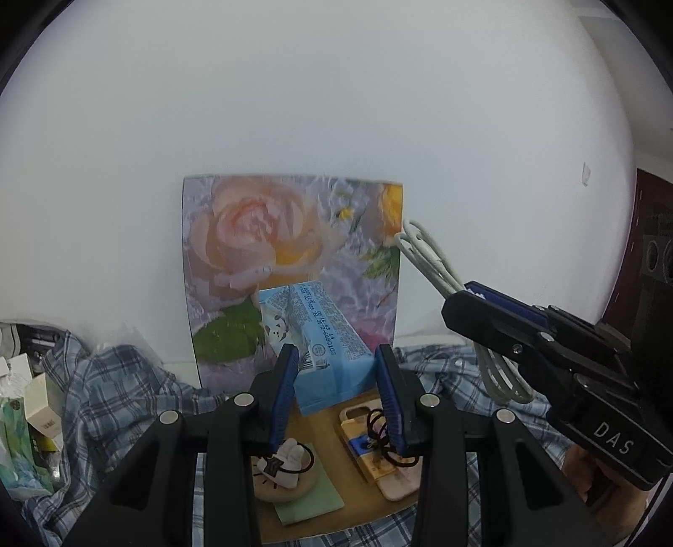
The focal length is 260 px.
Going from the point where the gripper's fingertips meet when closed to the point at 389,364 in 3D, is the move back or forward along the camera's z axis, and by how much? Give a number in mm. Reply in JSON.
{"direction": "back", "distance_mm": 33}

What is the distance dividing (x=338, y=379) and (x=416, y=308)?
1.354 feet

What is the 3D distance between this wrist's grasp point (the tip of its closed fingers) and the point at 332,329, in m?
0.019

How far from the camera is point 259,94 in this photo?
25.0 centimetres

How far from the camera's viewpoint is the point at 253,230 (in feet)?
0.969

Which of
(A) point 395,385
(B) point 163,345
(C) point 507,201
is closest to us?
(A) point 395,385

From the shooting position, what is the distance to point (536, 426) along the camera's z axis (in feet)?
0.839

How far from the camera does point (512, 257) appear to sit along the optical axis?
1.768 ft

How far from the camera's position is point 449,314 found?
105 mm

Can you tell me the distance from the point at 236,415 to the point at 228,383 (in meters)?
0.299

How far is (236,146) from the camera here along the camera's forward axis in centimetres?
27.0

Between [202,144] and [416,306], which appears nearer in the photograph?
[202,144]

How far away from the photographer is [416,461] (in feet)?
0.689

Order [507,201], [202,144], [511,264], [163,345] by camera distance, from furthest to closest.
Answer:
[511,264] > [507,201] > [163,345] > [202,144]

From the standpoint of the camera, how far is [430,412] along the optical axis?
6.7 cm

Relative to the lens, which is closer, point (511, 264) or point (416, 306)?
point (416, 306)

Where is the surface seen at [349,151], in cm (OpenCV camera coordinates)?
(1.8, -18.0, 32.1)

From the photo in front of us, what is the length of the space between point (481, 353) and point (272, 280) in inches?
10.19

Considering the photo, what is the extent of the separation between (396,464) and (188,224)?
350 mm

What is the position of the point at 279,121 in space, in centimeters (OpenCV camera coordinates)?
(-7.1, -20.4, 27.5)

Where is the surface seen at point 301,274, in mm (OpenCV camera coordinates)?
(-43, -11, 324)

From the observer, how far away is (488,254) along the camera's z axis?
0.499 meters

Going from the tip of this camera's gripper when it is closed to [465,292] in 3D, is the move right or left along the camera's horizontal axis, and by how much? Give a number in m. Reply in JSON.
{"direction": "right", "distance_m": 0.055}

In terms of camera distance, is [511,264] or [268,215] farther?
[511,264]

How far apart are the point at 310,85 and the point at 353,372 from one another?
339 mm

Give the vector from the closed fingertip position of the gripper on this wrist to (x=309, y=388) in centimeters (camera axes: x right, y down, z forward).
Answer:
(-1.1, 0.9, -2.9)

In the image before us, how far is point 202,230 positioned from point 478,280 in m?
0.537
